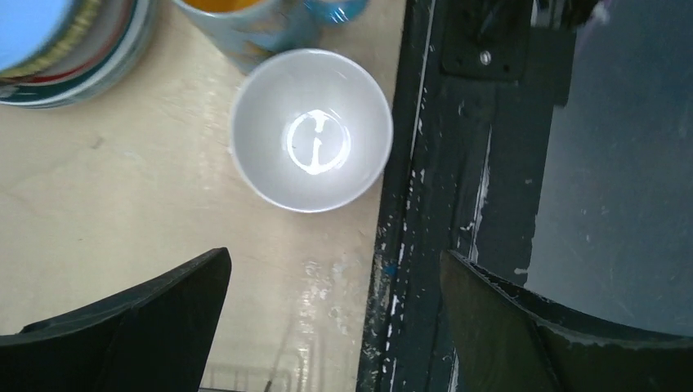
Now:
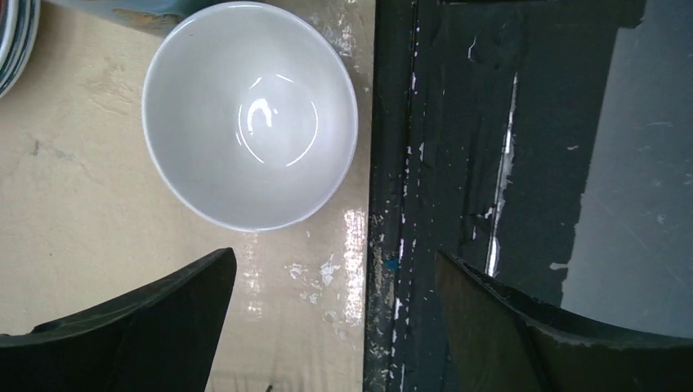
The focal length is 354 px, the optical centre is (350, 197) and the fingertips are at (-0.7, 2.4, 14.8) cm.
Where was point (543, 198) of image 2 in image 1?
[509, 217]
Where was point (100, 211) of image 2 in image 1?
[142, 202]
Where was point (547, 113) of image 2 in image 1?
[511, 155]
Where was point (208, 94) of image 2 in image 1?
[270, 114]
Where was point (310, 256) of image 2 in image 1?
[325, 255]
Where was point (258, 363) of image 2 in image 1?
[262, 356]
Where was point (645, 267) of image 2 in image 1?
[580, 275]
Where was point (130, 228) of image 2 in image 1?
[166, 220]
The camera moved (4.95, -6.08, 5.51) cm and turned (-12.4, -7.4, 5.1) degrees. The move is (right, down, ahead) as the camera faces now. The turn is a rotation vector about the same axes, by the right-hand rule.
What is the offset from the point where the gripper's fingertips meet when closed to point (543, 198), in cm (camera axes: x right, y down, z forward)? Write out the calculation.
In image 1: (509, 217)
Lens distortion: small
Corrected for the turn = (509, 217) rotated by (12.4, 7.4, -5.1) degrees = (569, 121)
Disparity in y = 121 - 198 = -77 px
Pixels from centre = 121 - 197 = -76 px
Depth = (focal length × move down - pixels from centre × move ahead) / disparity = (354 × (-6.08) - (-76) × 5.51) / (-77) = (-2152.32 - (-418.76)) / (-77) = -1733.56 / (-77) = 22.5 cm
Right of the camera = (x - centre x) × depth / focal length = (543 - 350) × 22.5 / 354 = 12.3 cm
Down from the camera = (y - centre y) × depth / focal length = (198 - 197) × 22.5 / 354 = 0.1 cm
Offset = (right, down, depth) - fingertips = (12.3, 0.1, 22.5) - (-0.7, 2.4, 14.8) = (13.0, -2.3, 7.7) cm
If I closed now, would that point be between the fingertips? no
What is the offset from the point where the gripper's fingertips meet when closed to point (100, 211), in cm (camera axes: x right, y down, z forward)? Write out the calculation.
In image 1: (142, 202)
Lens distortion: small
Corrected for the turn = (142, 202) rotated by (12.4, 7.4, -5.1) degrees = (195, 142)
Disparity in x = 195 - 100 = 95 px
Pixels from centre = 195 - 350 = -155 px
Depth = (focal length × move right - pixels from centre × move ahead) / disparity = (354 × 4.95 - (-155) × 5.51) / 95 = (1752.3 - (-854.05)) / 95 = 2606.35 / 95 = 27.4 cm
Right of the camera ≈ -19.7 cm
Down from the camera ≈ 1.0 cm
Offset = (right, down, depth) - fingertips = (-19.7, 1.0, 27.4) - (-0.7, 2.4, 14.8) = (-19.0, -1.4, 12.6) cm
If I closed now, would that point be between the fingertips? no
